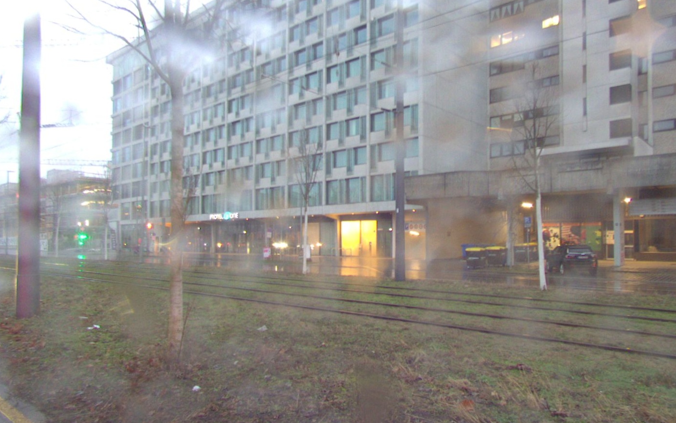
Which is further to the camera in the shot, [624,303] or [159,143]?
[159,143]

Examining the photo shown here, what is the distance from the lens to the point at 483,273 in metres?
28.8

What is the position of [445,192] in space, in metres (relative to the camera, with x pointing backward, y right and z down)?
(-35.78, 7.99, -1.37)

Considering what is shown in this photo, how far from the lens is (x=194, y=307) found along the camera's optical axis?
10060 mm

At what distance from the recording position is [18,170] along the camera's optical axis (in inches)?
343

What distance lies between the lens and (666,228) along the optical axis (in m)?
43.9

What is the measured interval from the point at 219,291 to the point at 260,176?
43858 millimetres

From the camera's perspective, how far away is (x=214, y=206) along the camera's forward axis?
205ft

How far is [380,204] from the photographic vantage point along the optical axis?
43.5 meters

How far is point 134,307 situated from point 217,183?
53.1 metres

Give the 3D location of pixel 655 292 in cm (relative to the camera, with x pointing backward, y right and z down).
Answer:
(-1261, 849, 212)

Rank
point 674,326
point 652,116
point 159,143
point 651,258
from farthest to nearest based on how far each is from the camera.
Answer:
point 159,143 → point 652,116 → point 651,258 → point 674,326

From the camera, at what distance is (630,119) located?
3875 cm

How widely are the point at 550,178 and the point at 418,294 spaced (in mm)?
23632

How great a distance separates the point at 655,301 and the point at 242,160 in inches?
2036

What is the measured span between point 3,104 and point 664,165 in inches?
1239

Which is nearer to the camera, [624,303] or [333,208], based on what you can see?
[624,303]

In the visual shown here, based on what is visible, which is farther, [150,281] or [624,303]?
[150,281]

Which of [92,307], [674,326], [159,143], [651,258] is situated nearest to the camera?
[674,326]

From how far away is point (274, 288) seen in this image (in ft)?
46.9

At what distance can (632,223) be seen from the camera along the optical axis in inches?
1490

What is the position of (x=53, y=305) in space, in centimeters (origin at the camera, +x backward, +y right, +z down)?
(-1111, -644, 207)

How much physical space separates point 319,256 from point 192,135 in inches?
1079
